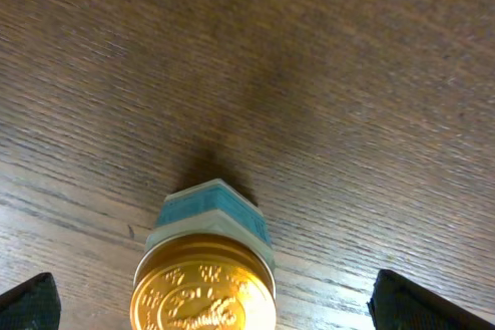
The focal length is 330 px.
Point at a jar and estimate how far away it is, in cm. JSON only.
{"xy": [203, 293], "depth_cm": 8.3}
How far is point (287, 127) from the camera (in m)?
0.123
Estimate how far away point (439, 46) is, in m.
0.114
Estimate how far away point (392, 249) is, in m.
0.138
